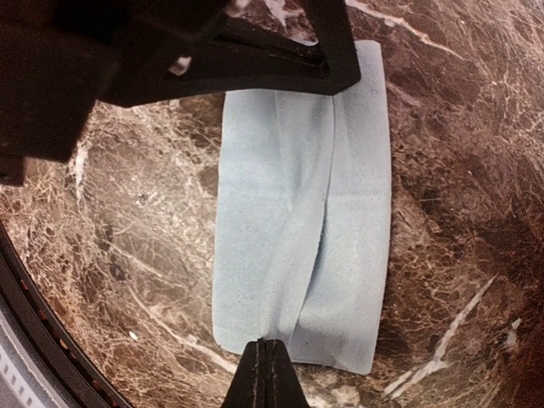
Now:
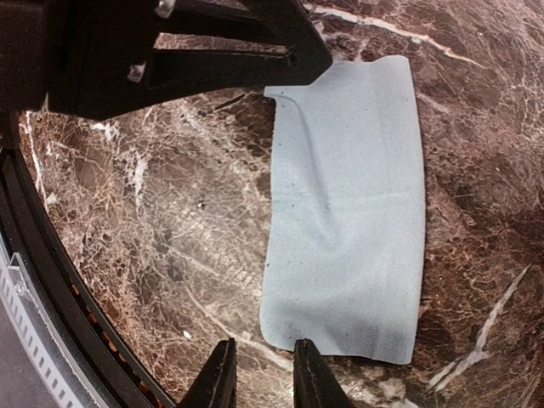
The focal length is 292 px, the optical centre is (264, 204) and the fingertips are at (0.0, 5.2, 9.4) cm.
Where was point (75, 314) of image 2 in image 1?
[25, 310]
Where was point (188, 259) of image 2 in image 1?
[130, 258]
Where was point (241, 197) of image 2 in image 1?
[183, 193]
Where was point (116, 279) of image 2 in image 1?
[60, 275]
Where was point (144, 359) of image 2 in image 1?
[94, 358]
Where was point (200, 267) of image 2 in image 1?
[142, 266]
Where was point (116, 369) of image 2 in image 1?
[69, 367]
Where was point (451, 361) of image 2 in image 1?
[408, 370]
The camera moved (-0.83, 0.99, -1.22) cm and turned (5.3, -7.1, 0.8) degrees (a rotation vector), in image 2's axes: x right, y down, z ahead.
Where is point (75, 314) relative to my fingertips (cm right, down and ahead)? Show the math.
In image 1: (25, 310)
Lens distortion: too large to triangulate
Depth ≈ 16.2 cm
Right of the camera ≈ -13.0 cm
Down from the camera ≈ 7.6 cm
Offset = (right, down, depth) − fingertips = (-13.0, 7.6, 16.2) − (0.0, 5.2, 9.4) = (-13.0, 2.4, 6.8) cm
Is that point where the fingertips would close? no
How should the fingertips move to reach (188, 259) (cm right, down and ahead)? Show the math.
In image 1: (130, 258)
Lens distortion: large, but it mostly cancels out here
With the camera's turn undone = (130, 258) rotated by (-5.3, 7.1, -0.8) degrees = (170, 285)
Parallax in y = 285 − 259 = 26 px
Pixels from centre = 285 − 204 = 81 px
Depth = (focal length × move down − pixels from centre × move ahead) ÷ parallax = (292 × 0.99 − 81 × (-1.22)) ÷ 26 = (289.08 − (-98.82)) ÷ 26 = 387.9 ÷ 26 = 14.9 cm
Right of the camera ≈ -4.0 cm
Down from the camera ≈ 2.9 cm
Offset = (right, down, depth) − fingertips = (-4.0, 2.9, 14.9) − (0.0, 5.2, 9.4) = (-4.0, -2.3, 5.5) cm
Is that point where the fingertips would close? no
